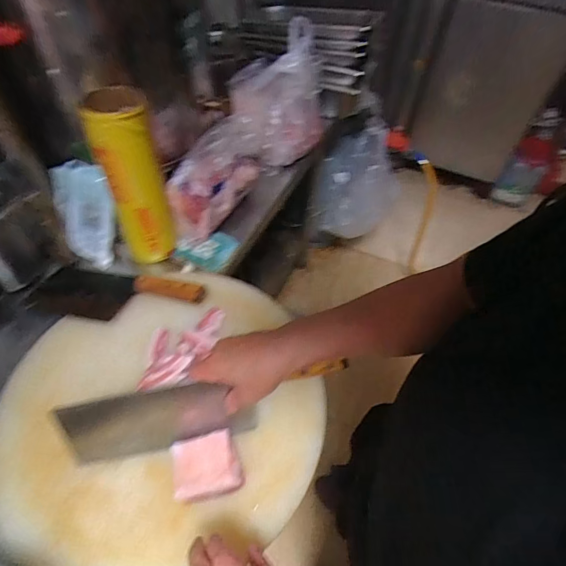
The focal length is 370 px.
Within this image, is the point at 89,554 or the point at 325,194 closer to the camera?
the point at 89,554

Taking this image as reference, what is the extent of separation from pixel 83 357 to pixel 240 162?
43.5 cm

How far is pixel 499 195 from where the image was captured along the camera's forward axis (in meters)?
1.94

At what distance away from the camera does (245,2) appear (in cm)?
136.4

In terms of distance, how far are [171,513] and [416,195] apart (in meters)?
1.61

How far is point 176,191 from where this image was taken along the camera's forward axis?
0.64 metres

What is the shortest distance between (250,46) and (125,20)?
1.215ft

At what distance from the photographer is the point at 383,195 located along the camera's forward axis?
4.579 feet

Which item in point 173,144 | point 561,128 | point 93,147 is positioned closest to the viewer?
point 93,147

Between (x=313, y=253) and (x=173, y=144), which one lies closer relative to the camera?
(x=173, y=144)

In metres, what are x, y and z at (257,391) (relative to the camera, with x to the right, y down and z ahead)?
(-0.027, 0.112, 0.382)

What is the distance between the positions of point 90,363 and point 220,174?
0.37 meters

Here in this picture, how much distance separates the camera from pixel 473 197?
6.191 feet

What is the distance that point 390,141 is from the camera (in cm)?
125.0

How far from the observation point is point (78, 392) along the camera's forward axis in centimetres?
47.7

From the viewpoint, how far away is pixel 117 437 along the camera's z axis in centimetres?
42.8

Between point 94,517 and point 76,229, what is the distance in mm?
437

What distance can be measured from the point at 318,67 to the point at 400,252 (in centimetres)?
126.4

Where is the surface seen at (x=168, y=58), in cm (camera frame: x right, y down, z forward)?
(-19.6, -38.5, 63.5)

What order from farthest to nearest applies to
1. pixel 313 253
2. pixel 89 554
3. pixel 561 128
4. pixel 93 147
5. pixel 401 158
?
1. pixel 561 128
2. pixel 313 253
3. pixel 401 158
4. pixel 93 147
5. pixel 89 554

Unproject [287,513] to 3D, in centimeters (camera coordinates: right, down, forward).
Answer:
(0.5, 26.1, 41.9)

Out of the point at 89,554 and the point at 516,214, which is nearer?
the point at 89,554

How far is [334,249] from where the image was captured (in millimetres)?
1718
